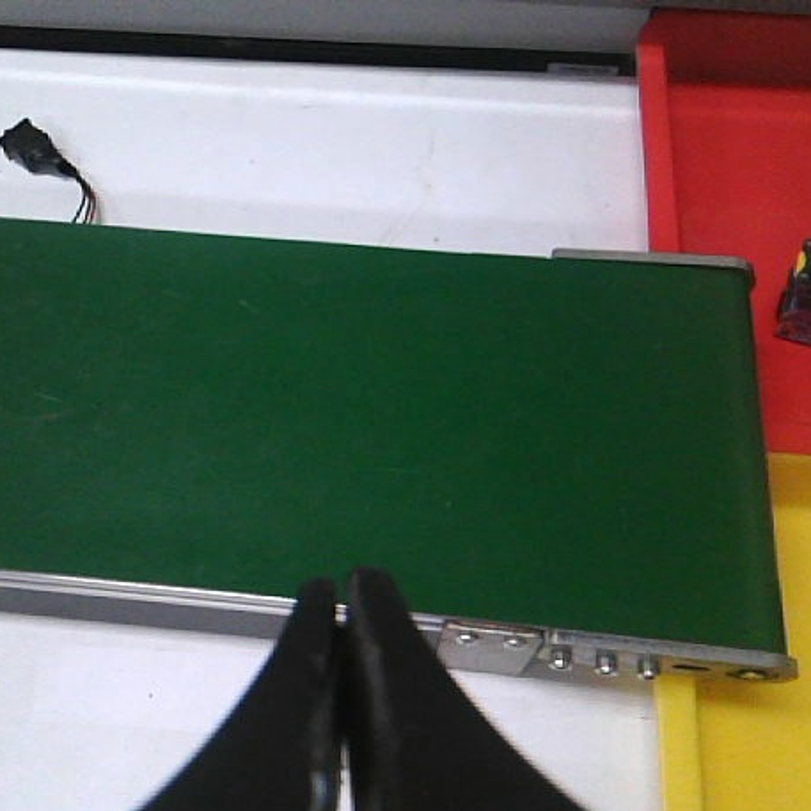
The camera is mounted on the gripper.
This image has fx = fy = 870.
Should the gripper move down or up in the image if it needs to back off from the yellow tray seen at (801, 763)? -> up
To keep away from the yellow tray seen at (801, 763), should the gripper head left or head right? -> left
